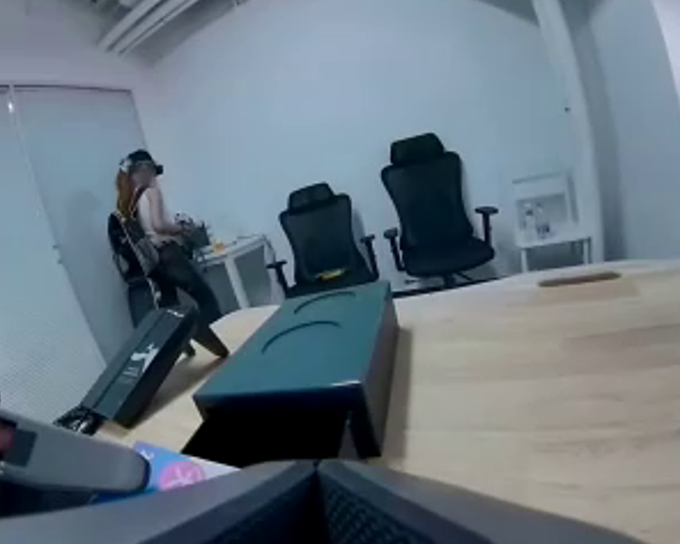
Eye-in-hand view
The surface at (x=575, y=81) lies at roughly 1.463 meters from the camera.
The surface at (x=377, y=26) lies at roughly 2.126 meters from the camera.
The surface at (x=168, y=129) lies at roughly 2.884 meters from the camera.
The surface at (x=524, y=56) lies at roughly 1.884 meters from the camera.
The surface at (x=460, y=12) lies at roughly 1.933 meters from the camera.
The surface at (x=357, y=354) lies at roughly 0.270 meters from the camera.
